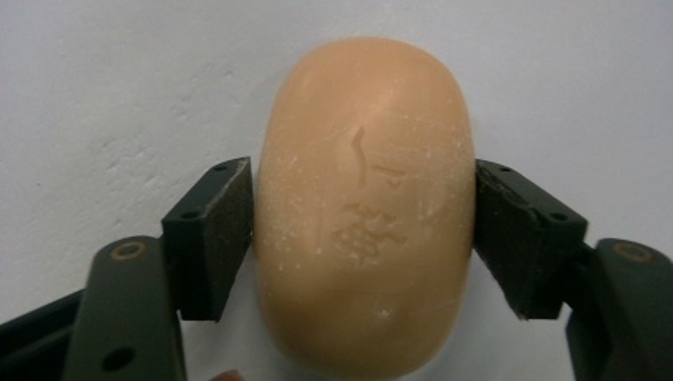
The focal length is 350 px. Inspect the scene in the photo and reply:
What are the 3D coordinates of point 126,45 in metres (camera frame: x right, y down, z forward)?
(-0.069, -0.048, 0.113)

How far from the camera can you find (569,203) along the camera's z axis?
116 mm

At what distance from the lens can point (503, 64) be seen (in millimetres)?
118

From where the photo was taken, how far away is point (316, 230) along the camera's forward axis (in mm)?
79

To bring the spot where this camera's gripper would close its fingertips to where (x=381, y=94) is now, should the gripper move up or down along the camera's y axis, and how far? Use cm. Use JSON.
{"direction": "up", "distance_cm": 1.9}

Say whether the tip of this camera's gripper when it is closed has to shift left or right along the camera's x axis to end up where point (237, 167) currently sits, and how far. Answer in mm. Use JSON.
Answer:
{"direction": "left", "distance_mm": 31}

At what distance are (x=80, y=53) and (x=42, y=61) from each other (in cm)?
1.2

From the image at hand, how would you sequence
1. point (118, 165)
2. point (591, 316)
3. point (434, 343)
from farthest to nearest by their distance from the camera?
point (118, 165), point (434, 343), point (591, 316)

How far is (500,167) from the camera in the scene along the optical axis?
0.315 feet

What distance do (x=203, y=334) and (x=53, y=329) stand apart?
0.04 m

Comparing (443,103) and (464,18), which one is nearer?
(443,103)

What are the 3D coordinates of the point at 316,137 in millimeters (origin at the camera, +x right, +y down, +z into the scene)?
(-5, -13, 84)

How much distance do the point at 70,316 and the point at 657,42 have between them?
191 millimetres

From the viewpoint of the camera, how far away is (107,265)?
0.07 m

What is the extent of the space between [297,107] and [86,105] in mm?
74

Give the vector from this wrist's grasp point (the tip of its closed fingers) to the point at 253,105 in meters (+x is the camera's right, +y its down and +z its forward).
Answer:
(-0.032, -0.023, 0.005)

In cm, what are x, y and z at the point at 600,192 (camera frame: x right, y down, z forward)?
(9.0, 0.1, 11.6)

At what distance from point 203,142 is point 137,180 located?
0.078 ft

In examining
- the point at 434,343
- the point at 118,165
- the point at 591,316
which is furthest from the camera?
the point at 118,165

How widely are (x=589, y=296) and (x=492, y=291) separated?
0.05 m

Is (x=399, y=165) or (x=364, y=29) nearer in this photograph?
(x=399, y=165)

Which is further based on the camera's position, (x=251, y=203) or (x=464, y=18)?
(x=464, y=18)

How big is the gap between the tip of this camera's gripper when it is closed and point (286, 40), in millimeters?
51

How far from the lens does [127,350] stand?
4.9 centimetres

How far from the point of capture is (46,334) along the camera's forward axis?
6.4 centimetres

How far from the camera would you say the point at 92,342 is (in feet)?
0.16

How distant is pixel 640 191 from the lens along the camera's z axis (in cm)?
11.7
